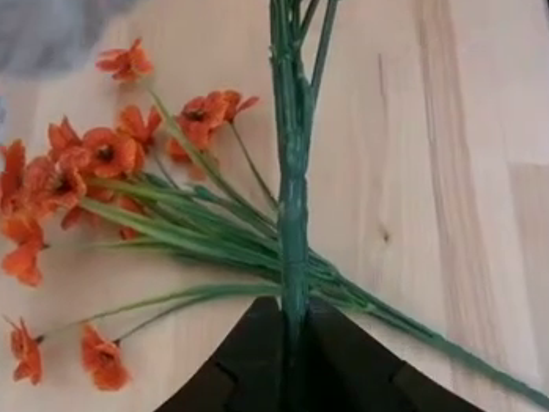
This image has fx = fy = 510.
Input: which one is more distant point column 192, row 91 or point column 361, row 316
Output: Point column 192, row 91
Input: Which is at less depth: point column 420, row 387 or point column 132, row 334?
Output: Point column 420, row 387
Input: What's the depth to point column 529, row 239? Use mm.
Output: 297 mm
Input: how far apart point column 529, row 239 and point column 420, row 387
Use mm.
Output: 261 mm
Input: Quick check: how far is point column 192, row 91 from point column 150, row 231? Use mm.
Output: 106 mm
Input: What depth does the camera see point column 150, row 231 at? Use mm.
Output: 246 mm
